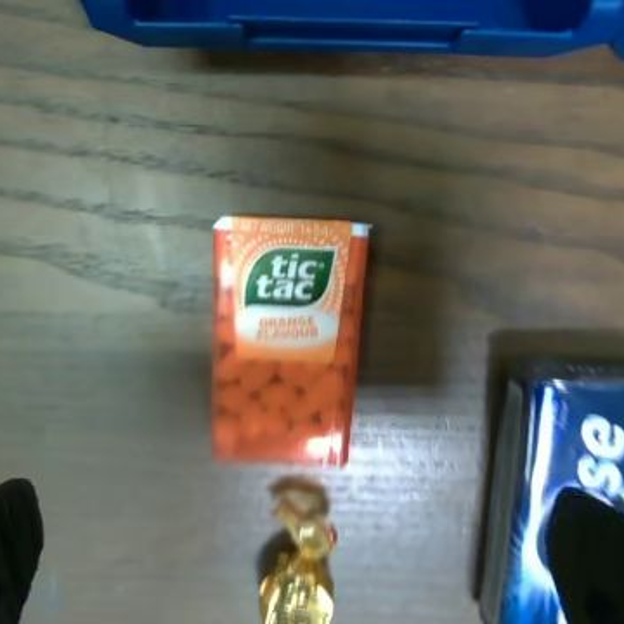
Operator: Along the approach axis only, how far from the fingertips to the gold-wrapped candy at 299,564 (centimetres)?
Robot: 4.1
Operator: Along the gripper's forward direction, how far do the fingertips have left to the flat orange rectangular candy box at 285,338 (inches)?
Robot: 2.1
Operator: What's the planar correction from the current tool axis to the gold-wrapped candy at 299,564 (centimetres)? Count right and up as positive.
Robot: [0.2, -6.1]
